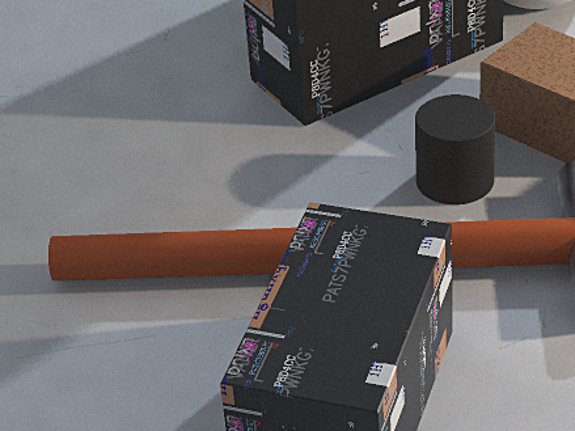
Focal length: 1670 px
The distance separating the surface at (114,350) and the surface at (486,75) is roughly twenty-eight centimetres.
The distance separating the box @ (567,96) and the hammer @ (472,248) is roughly twelve centimetres.
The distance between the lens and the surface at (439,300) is eighty-three centimetres.
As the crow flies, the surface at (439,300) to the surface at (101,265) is twenty centimetres.
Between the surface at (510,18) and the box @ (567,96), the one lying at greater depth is the surface at (510,18).
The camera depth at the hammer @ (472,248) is ninety centimetres.
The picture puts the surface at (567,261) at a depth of ninety centimetres.
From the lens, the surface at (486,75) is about ninety-nine centimetres away.
